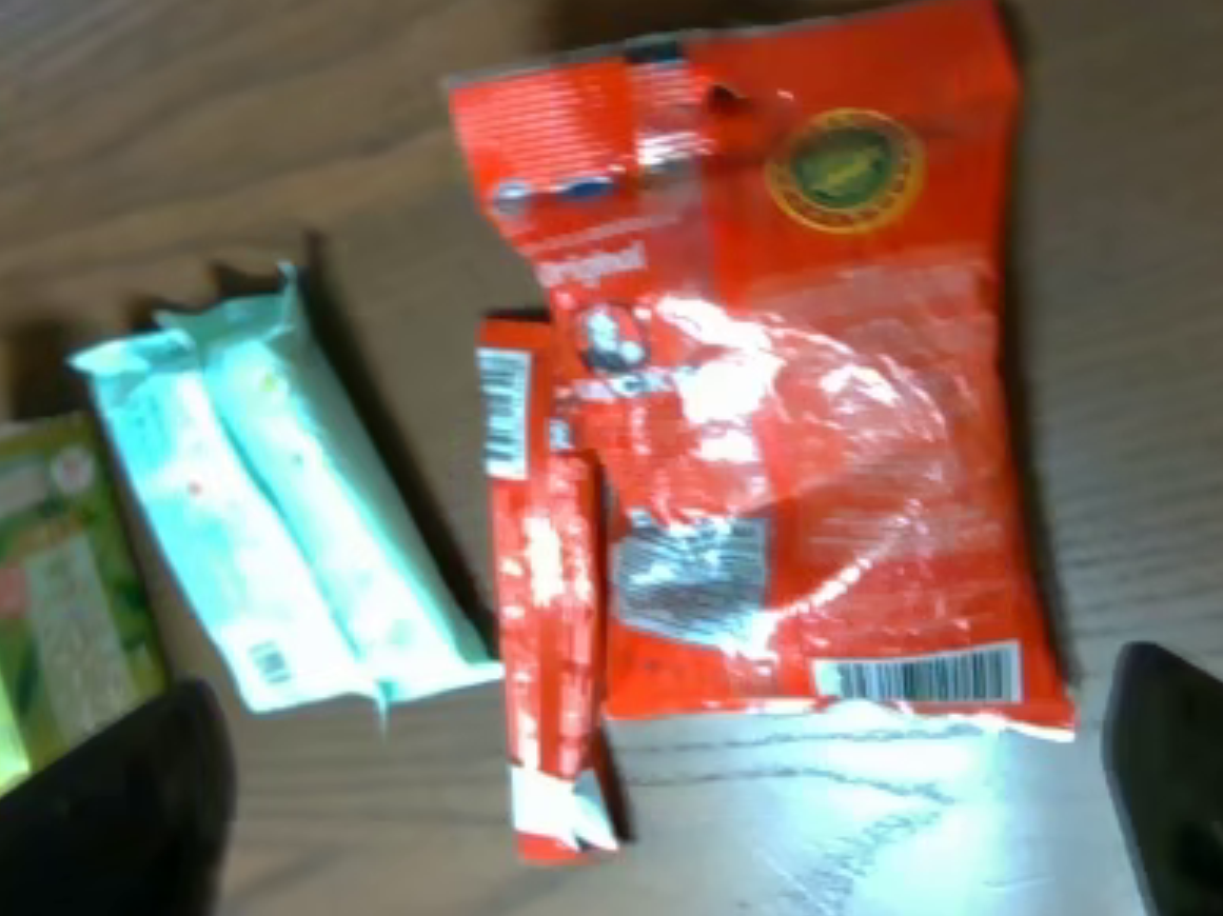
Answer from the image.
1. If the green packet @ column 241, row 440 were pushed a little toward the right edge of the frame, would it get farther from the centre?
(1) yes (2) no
(2)
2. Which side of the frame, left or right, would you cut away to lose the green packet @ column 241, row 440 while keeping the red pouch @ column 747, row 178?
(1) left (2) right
(1)
